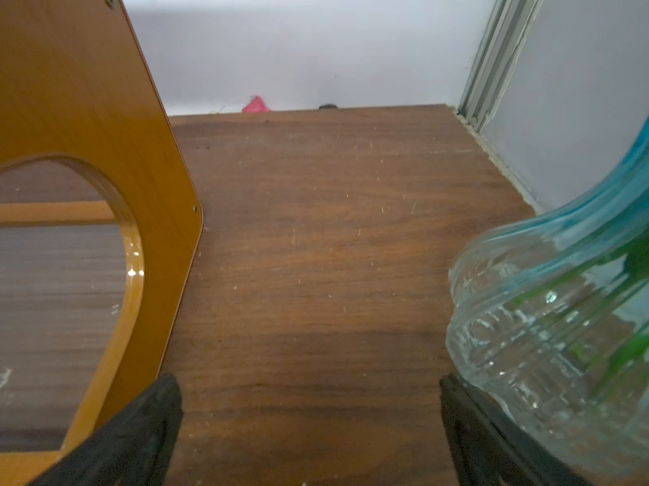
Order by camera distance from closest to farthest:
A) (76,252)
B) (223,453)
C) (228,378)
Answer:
(223,453) < (228,378) < (76,252)

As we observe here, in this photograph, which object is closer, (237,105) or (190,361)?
(190,361)

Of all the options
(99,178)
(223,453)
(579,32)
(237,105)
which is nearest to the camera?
(99,178)

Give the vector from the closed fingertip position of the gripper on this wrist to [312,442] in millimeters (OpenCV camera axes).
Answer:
(-1, 52, 53)

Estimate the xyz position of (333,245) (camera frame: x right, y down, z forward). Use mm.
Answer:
(7, 2, 232)

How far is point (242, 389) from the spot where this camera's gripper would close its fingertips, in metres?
0.086

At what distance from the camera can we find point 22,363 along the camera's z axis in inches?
6.39

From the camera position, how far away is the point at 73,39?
0.345ft

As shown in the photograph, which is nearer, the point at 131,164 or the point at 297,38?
the point at 131,164

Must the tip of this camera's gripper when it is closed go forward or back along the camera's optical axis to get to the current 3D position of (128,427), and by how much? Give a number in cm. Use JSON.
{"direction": "back", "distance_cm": 2.6}

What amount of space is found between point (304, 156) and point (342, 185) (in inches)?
2.57

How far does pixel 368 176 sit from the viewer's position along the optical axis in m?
0.291

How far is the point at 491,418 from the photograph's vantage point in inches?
2.96

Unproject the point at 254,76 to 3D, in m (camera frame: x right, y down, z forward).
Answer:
(-0.097, -0.214, 0.364)

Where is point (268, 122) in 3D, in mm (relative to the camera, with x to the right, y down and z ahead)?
(-77, -152, 361)

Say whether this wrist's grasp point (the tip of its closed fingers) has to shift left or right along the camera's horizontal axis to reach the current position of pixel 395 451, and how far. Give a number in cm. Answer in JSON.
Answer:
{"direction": "right", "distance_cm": 4.2}

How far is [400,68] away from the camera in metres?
0.382

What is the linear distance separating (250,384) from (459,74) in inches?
17.97

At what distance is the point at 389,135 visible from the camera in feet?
1.126

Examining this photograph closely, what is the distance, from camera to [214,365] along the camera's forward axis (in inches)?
6.67

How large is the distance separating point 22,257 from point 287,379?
0.241 meters

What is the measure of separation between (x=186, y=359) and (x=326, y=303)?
3.86 inches

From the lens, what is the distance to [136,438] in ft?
0.243

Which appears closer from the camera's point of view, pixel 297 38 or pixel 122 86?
pixel 122 86

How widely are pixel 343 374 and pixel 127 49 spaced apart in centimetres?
21.3

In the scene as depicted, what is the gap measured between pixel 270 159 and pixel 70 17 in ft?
0.682

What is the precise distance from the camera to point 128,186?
13.9 centimetres
